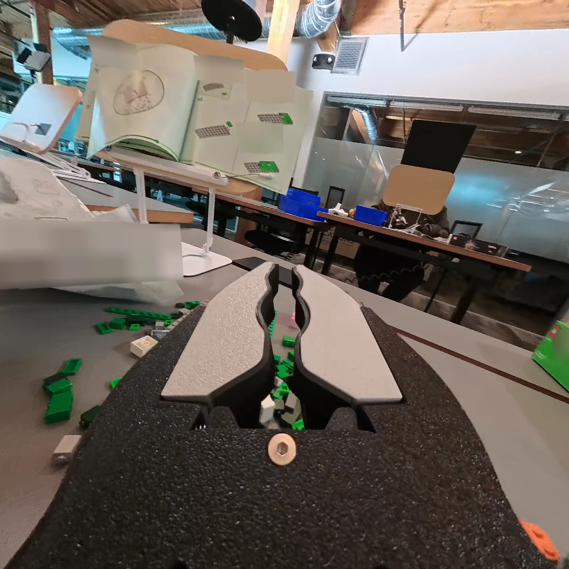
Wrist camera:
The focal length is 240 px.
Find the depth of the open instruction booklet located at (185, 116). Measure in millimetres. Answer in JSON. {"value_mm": 392}
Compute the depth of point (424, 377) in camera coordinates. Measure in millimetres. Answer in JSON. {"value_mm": 68}
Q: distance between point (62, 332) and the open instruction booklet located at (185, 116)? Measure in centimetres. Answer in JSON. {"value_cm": 36.6}
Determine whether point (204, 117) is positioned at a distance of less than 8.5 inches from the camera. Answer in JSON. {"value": false}
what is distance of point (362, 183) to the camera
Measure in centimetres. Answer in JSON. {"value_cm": 366.8}
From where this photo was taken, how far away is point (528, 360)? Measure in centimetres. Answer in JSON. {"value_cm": 41.3}
